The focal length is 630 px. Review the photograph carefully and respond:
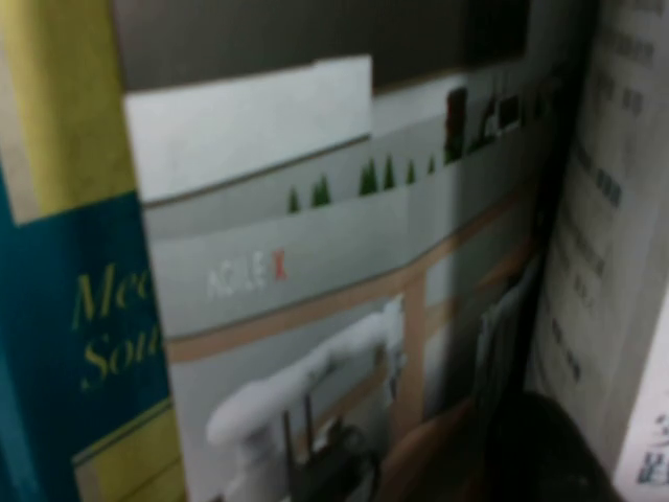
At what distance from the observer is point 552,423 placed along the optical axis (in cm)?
9.7

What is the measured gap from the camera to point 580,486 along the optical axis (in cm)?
7.9
